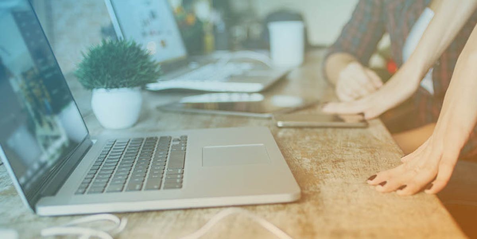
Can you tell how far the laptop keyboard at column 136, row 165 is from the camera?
around 625 millimetres
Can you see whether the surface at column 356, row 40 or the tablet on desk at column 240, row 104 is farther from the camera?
the surface at column 356, row 40
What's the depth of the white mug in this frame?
around 1187 millimetres
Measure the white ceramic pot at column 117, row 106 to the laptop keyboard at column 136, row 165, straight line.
around 171 millimetres
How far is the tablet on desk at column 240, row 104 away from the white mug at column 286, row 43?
around 362 millimetres
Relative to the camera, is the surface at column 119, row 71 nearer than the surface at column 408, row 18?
yes
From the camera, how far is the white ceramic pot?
around 771 millimetres
